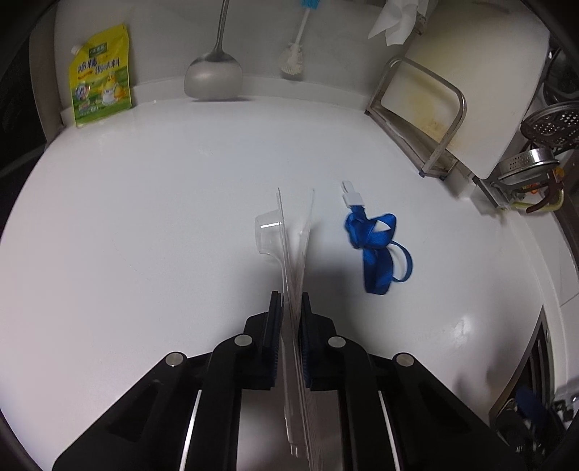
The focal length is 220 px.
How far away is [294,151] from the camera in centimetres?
26.3

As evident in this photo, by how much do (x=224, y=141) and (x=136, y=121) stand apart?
17.1 centimetres

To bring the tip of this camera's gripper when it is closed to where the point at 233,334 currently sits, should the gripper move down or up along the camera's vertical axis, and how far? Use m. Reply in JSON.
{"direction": "down", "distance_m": 0.026}

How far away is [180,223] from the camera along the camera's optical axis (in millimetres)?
172

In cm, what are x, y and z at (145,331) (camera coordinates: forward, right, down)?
(12.0, -9.9, 6.1)

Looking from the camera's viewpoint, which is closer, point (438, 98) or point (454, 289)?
point (454, 289)

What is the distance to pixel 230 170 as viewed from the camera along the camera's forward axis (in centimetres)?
22.0

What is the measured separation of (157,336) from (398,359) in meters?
0.14

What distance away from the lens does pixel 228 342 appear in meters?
0.07

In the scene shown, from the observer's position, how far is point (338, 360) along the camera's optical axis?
0.07m

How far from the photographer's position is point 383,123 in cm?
37.8

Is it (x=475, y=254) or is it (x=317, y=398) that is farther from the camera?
(x=475, y=254)

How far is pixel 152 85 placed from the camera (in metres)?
0.26

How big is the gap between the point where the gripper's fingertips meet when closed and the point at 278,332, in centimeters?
4.3

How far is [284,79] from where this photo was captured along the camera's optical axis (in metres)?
0.34

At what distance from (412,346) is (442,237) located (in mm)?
162

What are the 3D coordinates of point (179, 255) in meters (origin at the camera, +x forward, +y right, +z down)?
(0.157, -0.086, 0.010)

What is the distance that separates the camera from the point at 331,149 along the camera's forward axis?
28.8 centimetres

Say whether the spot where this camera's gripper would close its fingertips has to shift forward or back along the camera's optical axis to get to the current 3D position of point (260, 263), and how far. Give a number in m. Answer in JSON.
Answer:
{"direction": "forward", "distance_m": 0.039}

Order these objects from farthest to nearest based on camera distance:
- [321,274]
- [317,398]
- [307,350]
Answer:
[321,274] > [317,398] > [307,350]

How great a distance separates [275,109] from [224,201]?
23.0 cm

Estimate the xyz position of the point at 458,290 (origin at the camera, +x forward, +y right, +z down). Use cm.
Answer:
(20.3, 20.0, 5.7)

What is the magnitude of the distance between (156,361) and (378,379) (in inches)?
5.20

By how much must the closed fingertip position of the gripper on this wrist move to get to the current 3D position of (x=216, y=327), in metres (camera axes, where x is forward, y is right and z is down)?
(0.006, -0.049, 0.022)

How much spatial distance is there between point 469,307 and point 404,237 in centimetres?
12.4

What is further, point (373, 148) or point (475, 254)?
point (373, 148)

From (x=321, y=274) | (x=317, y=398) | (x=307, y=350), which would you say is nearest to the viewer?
(x=307, y=350)
